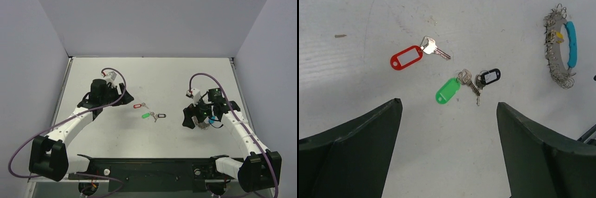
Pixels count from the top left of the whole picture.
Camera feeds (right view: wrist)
Does the end effector have to travel left to line up with the black-tagged key at [490, 77]?
=> no
How far do the arm's fingertips sit from the green-tagged key at [448, 90] (millimetres)? Just the number.
=> 169
Which direction and how far sideways to align the fingertips with the red-tagged key at [408, 57] (millimetres)?
=> left: 62
What advance is still needed to bring the fingertips level with the red-tagged key at [408, 57] (millimetres)? Just the number.
=> 123
